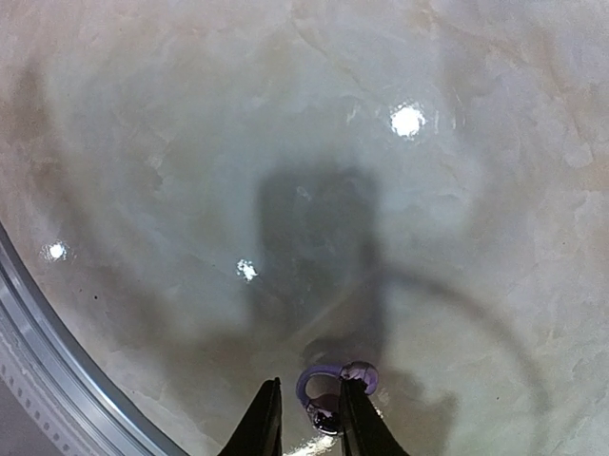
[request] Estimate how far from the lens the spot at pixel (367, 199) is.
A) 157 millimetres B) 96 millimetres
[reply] B
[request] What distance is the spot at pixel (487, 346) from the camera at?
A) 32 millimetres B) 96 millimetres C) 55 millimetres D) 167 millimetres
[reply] B
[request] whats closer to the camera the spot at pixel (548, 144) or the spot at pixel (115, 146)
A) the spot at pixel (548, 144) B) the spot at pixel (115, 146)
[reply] A
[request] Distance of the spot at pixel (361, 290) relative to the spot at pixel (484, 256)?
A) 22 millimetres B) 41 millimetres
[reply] B
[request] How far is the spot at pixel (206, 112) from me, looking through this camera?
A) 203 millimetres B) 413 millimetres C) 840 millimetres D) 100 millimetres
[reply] D
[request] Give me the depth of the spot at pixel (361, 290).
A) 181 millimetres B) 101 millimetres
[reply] B
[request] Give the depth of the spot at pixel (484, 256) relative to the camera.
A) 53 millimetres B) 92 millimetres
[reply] B
